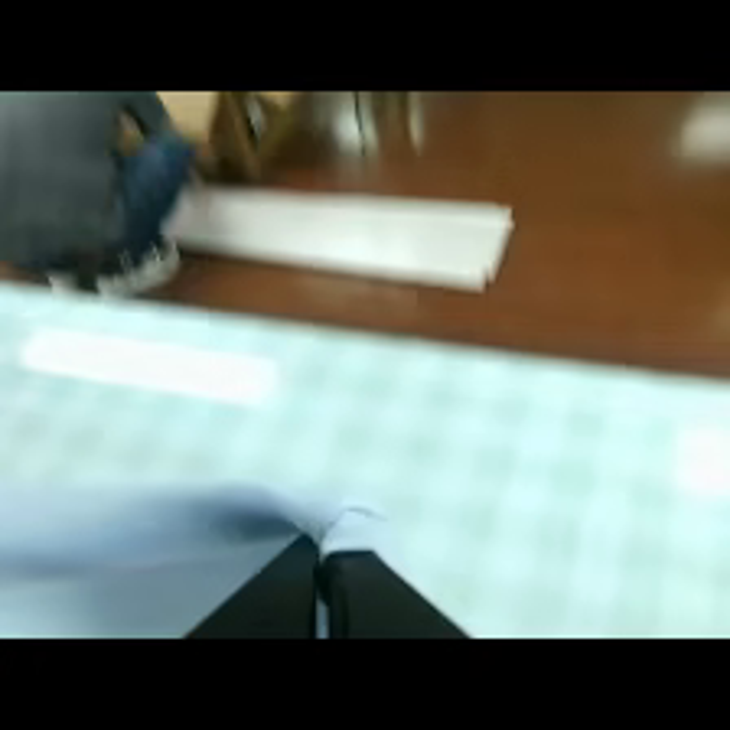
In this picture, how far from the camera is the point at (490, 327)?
Approximately 88.1 cm.
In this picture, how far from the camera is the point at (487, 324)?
Approximately 88.5 cm.
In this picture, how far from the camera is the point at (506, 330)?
Approximately 87.2 cm.
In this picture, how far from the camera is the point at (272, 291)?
Approximately 98.5 cm.
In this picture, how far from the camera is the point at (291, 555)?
Approximately 17.3 cm.
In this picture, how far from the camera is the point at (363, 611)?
Approximately 14.3 cm.
